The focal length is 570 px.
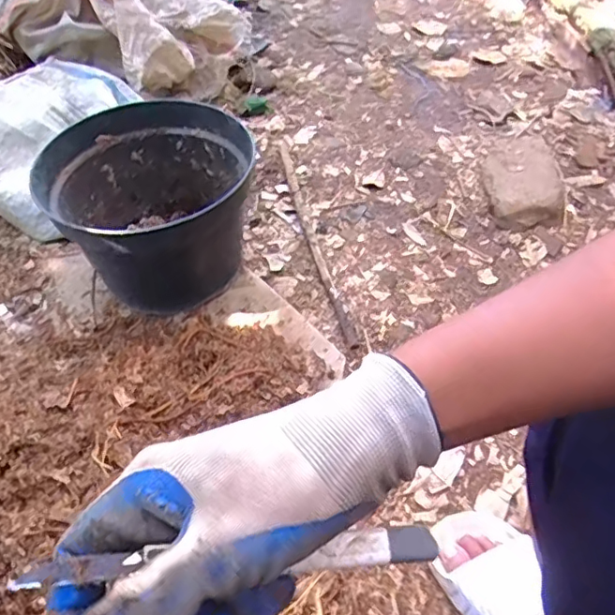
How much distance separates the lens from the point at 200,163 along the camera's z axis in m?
0.973

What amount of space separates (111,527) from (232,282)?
729 mm

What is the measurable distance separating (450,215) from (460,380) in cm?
85.3

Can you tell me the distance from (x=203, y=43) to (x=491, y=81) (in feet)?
2.169

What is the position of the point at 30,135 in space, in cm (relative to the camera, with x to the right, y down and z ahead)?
(-48.8, -30.3, 100.1)

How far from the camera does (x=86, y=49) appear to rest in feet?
3.706

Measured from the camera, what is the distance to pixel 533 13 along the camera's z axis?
146.4 cm

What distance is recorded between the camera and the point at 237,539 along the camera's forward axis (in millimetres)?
197

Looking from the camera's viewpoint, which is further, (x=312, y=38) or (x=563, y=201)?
(x=312, y=38)

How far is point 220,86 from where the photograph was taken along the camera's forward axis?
48.67 inches

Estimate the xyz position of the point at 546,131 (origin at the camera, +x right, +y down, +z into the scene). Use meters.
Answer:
(0.490, -0.361, 1.166)

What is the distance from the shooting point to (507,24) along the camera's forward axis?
1.459m

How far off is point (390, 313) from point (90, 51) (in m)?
0.803

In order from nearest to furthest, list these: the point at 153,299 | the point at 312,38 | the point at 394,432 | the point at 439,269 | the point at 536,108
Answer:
the point at 394,432 < the point at 153,299 < the point at 439,269 < the point at 536,108 < the point at 312,38

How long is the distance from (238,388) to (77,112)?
63.5 centimetres

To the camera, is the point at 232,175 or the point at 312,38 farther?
the point at 312,38

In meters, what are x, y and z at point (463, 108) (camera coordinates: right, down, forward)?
(0.345, -0.440, 1.254)

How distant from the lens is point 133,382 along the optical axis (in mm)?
776

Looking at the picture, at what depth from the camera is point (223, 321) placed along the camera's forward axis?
35.35 inches

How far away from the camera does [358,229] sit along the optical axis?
40.11 inches

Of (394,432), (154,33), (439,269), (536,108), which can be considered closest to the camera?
(394,432)

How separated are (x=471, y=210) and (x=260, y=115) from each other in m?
0.498

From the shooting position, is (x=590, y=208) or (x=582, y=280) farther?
(x=590, y=208)
